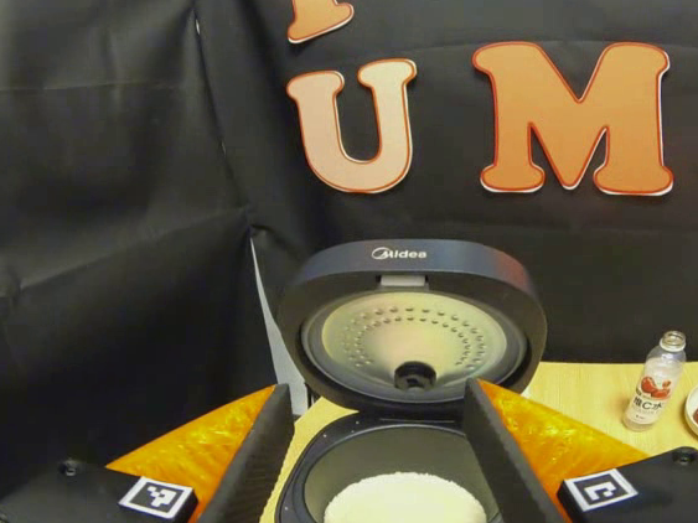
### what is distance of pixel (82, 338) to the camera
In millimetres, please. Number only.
643

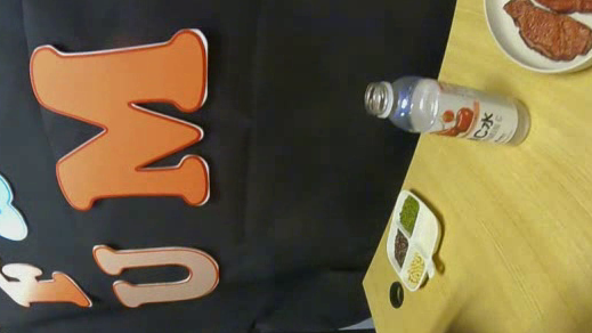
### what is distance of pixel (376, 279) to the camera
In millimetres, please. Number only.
831

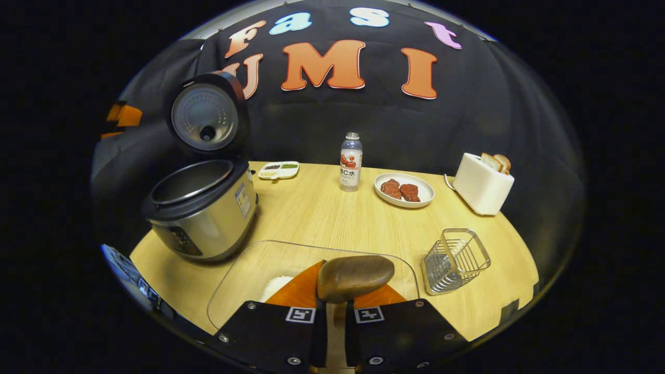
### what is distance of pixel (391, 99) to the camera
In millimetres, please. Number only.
552

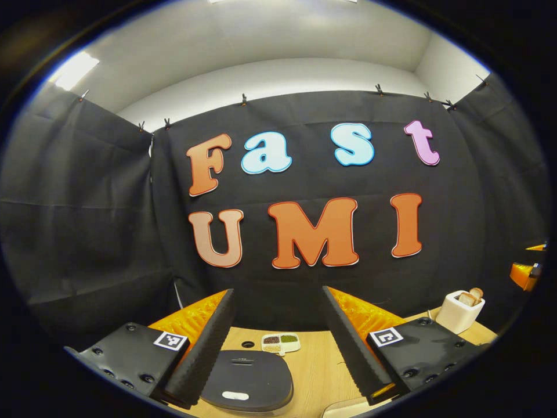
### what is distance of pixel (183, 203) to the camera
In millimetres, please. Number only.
978

